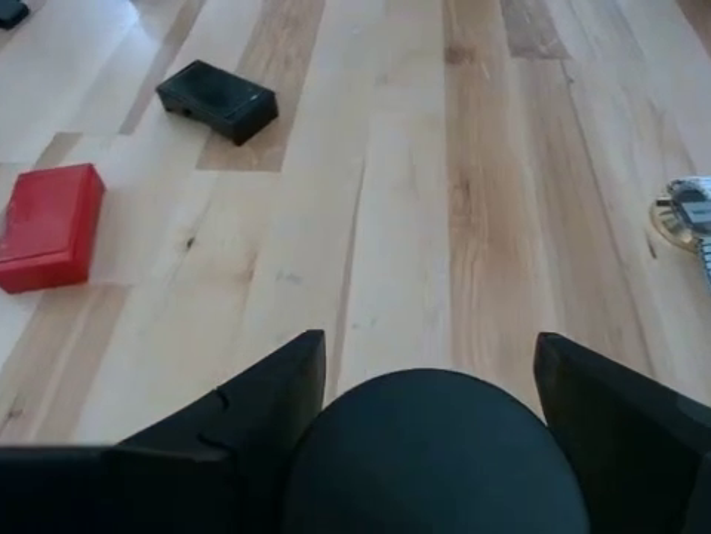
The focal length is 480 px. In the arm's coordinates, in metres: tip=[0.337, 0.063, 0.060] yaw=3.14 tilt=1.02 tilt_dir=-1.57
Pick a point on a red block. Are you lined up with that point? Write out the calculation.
Red block: at (46, 226)
Where the gripper would land, going straight down: (420, 455)
Gap right in the picture: about -0.161 m
Gap up in the picture: about 0.092 m
Picture right, in the arm's axes = (cos(yaw), sin(yaw)) = (cos(3.14), sin(3.14)) = (-1.000, 0.002)
Picture up, in the arm's axes = (-sin(yaw), cos(yaw)) = (-0.002, -1.000)
Move = gap right * picture right + gap up * picture up = -0.161 * (-1.000, 0.002) + 0.092 * (-0.002, -1.000) = (0.161, -0.092) m
Goal = tip + move = (0.337, 0.063) + (0.161, -0.092) = (0.498, -0.029) m
Length of the move = sqrt(0.161^2 + (-0.092)^2) = 0.185 m
Lined up (within 0.02 m)? 0.185 >= 0.02, so no
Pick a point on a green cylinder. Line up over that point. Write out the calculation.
Green cylinder: at (431, 445)
Where the gripper would land, going straight down: (420, 455)
Gap right in the picture: about -0.004 m
Gap up in the picture: about -0.028 m (measured parallel to the ground, though from here the point appears above the landing spot)
Picture right, in the arm's axes = (cos(yaw), sin(yaw)) = (cos(3.14), sin(3.14)) = (-1.000, 0.002)
Picture up, in the arm's axes = (-sin(yaw), cos(yaw)) = (-0.002, -1.000)
Move = gap right * picture right + gap up * picture up = -0.004 * (-1.000, 0.002) + (-0.028) * (-0.002, -1.000) = (0.004, 0.028) m
Goal = tip + move = (0.337, 0.063) + (0.004, 0.028) = (0.341, 0.091) m
Length of the move = sqrt(0.004^2 + 0.028^2) = 0.028 m
Lined up before the move (within 0.02 m)? 0.028 >= 0.02, so no
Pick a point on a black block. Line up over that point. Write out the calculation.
Black block: at (218, 100)
Where the gripper would land, going straight down: (420, 455)
Gap right in the picture: about -0.104 m
Gap up in the picture: about 0.183 m
Picture right, in the arm's axes = (cos(yaw), sin(yaw)) = (cos(3.14), sin(3.14)) = (-1.000, 0.002)
Picture up, in the arm's axes = (-sin(yaw), cos(yaw)) = (-0.002, -1.000)
Move = gap right * picture right + gap up * picture up = -0.104 * (-1.000, 0.002) + 0.183 * (-0.002, -1.000) = (0.104, -0.183) m
Goal = tip + move = (0.337, 0.063) + (0.104, -0.183) = (0.441, -0.120) m
Length of the move = sqrt(0.104^2 + (-0.183)^2) = 0.210 m
Lined up before the move (within 0.02 m)? 0.210 >= 0.02, so no
